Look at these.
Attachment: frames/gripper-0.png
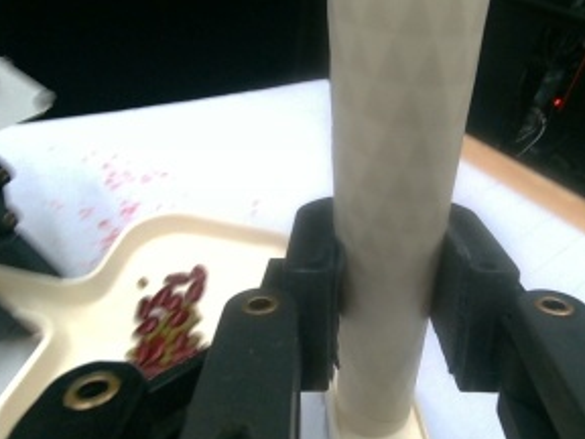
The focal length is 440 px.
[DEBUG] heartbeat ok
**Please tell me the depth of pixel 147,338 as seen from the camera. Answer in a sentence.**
Pixel 147,338 lies at roughly 0.245 m from the camera.

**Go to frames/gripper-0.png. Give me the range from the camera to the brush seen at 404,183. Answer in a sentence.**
From the lens, the brush seen at 404,183 is about 0.074 m away.

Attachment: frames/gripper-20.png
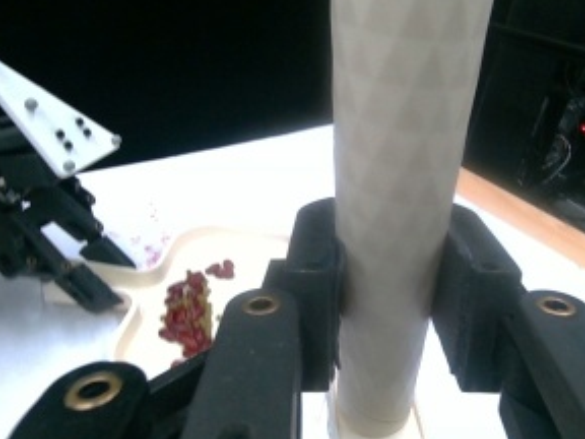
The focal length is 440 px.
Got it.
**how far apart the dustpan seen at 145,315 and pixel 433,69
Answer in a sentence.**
The 3D distance between the dustpan seen at 145,315 and pixel 433,69 comes to 0.317 m.

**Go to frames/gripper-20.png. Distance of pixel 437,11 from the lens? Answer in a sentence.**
The depth of pixel 437,11 is 0.060 m.

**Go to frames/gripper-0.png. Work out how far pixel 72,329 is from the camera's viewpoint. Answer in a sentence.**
From where the picture was taken, pixel 72,329 is about 0.245 m away.

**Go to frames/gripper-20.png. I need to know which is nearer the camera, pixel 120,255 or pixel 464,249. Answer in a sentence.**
Of pixel 120,255 and pixel 464,249, the camera is closer to pixel 464,249.

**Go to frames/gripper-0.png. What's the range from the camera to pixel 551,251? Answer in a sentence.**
The estimated depth of pixel 551,251 from the camera is 0.337 m.

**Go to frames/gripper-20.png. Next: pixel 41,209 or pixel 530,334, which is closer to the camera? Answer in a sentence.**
Between pixel 41,209 and pixel 530,334, the lens is nearest to pixel 530,334.

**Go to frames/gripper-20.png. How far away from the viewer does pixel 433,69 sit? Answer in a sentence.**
Measured from the camera, pixel 433,69 is 0.064 m away.

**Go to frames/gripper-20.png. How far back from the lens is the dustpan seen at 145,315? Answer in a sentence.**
The dustpan seen at 145,315 has a depth from the camera of 0.339 m.

